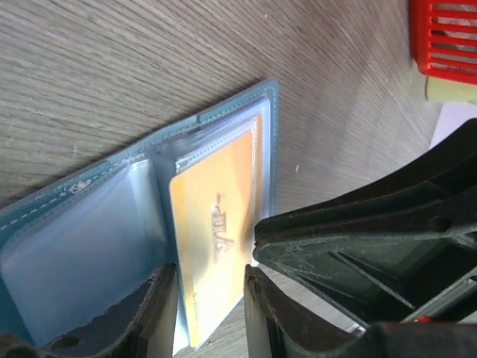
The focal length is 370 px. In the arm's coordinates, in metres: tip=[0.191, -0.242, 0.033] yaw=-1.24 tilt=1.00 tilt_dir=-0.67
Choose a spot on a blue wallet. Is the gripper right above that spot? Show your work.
Blue wallet: pixel (39, 268)
Going straight down, the gripper lands at: (195, 267)
Offset right in the image: about -0.061 m
Offset up in the image: about 0.026 m
Image right, in the arm's axes = (cos(yaw), sin(yaw)) = (cos(-1.24), sin(-1.24)) = (0.325, -0.946)
Image up, in the arm's axes = (-sin(yaw), cos(yaw)) = (0.946, 0.325)
Move = offset right * image right + offset up * image up = -0.061 * (0.325, -0.946) + 0.026 * (0.946, 0.325) = (0.005, 0.066) m
Goal = tip + move = (0.191, -0.242) + (0.005, 0.066) = (0.196, -0.176) m
Distance to move = sqrt(0.005^2 + 0.066^2) = 0.066 m
Lined up (within 0.02 m)? 0.066 >= 0.02, so no
